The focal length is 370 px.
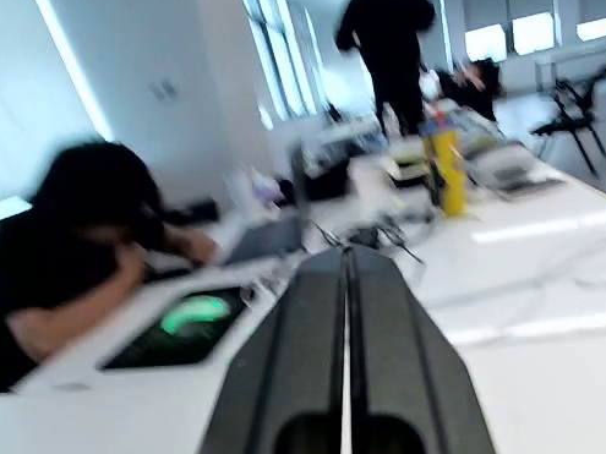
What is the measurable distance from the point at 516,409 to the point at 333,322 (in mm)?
346

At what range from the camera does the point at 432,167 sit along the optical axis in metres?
0.807

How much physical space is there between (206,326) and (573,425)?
0.507 metres

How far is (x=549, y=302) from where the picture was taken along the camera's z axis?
43.5 centimetres

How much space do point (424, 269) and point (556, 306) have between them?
208 mm

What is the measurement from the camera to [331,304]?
0.071m

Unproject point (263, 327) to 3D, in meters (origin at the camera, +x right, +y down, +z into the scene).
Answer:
(-0.007, 0.018, 0.068)

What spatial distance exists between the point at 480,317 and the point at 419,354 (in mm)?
448

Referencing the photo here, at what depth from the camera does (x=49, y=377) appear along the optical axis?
59.8 cm

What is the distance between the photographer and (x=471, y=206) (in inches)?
31.05

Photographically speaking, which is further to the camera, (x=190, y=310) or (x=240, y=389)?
(x=190, y=310)

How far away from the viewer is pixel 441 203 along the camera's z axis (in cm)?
80.4

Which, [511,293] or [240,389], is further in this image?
[511,293]

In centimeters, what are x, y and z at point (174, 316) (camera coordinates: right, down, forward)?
(-23.0, 16.2, 68.8)

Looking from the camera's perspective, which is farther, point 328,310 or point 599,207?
point 599,207

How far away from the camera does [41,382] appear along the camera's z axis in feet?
1.929

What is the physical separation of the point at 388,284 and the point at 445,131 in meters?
0.792

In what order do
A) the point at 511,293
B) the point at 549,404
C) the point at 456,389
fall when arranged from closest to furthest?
the point at 456,389, the point at 549,404, the point at 511,293

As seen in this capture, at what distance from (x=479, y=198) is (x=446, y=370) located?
2.812ft

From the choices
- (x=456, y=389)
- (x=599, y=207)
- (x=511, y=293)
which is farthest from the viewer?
(x=599, y=207)

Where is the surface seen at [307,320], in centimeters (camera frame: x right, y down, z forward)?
(0.1, 1.7, 6.8)

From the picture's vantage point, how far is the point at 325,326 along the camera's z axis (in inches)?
2.61

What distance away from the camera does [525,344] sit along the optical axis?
38.3 cm
